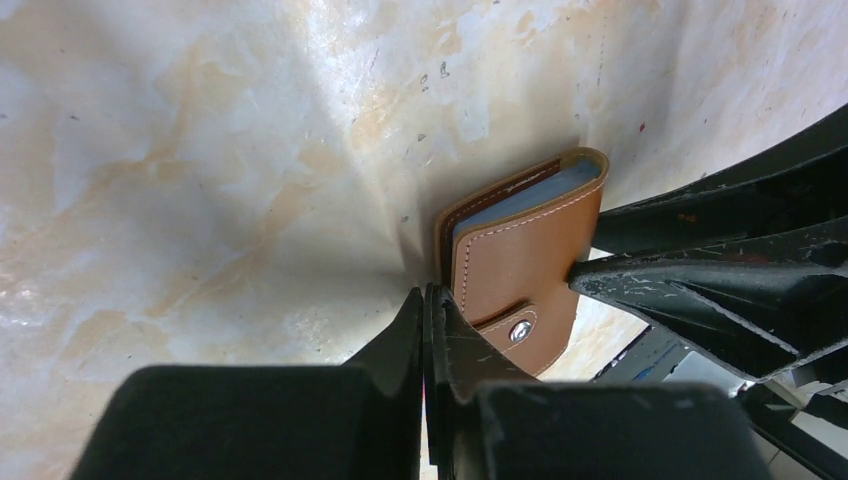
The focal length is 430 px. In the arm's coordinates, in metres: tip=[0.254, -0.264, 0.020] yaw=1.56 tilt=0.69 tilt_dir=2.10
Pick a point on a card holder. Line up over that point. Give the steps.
Card holder: pixel (513, 234)
Spot straight below the gripper: (419, 285)
Offset right in the image ~ 0.023 m
Offset up in the image ~ 0.023 m
Image right, in the arm's axes = (cos(yaw), sin(yaw)) = (cos(1.56), sin(1.56)) = (0.011, 1.000)
Image up, in the arm's axes = (-sin(yaw), cos(yaw)) = (-1.000, 0.011)
Move = offset right * image right + offset up * image up = 0.023 * (0.011, 1.000) + 0.023 * (-1.000, 0.011) = (-0.023, 0.023) m
Target = tip + move = (0.254, -0.264) + (-0.023, 0.023) = (0.231, -0.241) m
Length of the move = sqrt((-0.023)**2 + 0.023**2) = 0.033 m
Lined up before the move (within 0.02 m)? 0.033 >= 0.02, so no
